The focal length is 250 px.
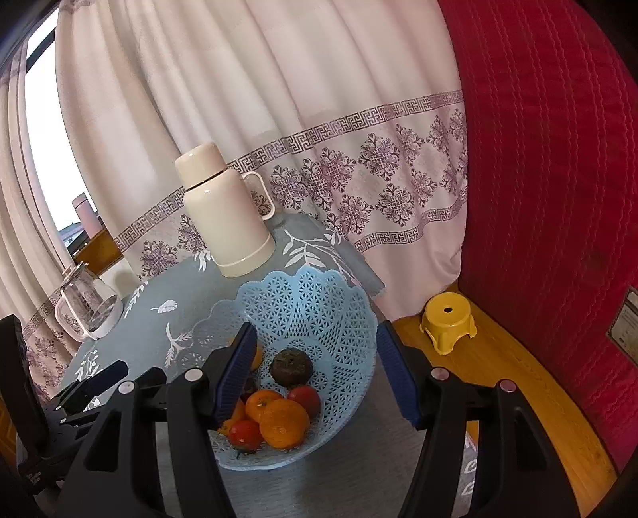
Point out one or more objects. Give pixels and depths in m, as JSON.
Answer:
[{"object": "red tomato-like fruit", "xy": [244, 434], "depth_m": 0.146}, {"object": "yellow stool", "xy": [449, 327], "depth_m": 0.813}]

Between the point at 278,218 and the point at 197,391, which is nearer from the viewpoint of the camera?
the point at 197,391

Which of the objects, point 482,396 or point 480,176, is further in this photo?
point 480,176

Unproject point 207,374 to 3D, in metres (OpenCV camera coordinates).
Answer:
(-0.041, 0.042, 0.078)

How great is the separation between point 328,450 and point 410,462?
63mm

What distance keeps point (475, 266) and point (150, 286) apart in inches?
46.78

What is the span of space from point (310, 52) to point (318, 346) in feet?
2.351

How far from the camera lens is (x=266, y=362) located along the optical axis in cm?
25.0

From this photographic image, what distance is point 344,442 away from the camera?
0.149 meters

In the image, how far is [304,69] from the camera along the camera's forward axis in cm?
52.4

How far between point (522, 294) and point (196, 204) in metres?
1.028

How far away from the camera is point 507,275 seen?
73.1cm

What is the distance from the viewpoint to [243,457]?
5.25 inches

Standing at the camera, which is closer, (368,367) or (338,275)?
(368,367)

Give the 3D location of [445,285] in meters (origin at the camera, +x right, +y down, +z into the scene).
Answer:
(0.558, 0.102, 0.963)

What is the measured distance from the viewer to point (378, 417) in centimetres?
15.9

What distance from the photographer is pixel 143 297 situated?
523mm

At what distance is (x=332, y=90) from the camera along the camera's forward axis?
0.567 metres
